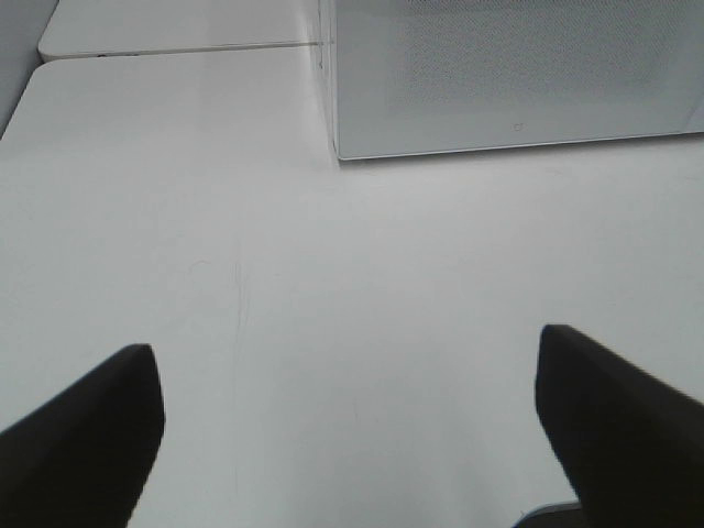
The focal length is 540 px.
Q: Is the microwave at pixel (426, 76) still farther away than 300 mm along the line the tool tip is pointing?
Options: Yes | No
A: Yes
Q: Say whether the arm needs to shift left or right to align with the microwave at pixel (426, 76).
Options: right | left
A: right
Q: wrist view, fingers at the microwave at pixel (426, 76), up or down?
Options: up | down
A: up
